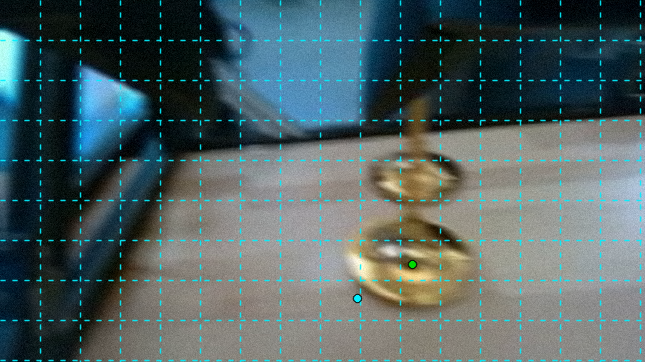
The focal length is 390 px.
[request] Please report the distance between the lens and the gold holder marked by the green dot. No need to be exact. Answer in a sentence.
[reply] Relative to the camera, the gold holder marked by the green dot sits at a depth of 22 cm.
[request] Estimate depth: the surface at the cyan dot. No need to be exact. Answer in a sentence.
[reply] The surface at the cyan dot has a depth from the camera of 20 cm.
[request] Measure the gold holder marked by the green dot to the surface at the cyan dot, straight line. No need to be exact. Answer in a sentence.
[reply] Taking depth into account, the gold holder marked by the green dot and the surface at the cyan dot are 4 cm apart.
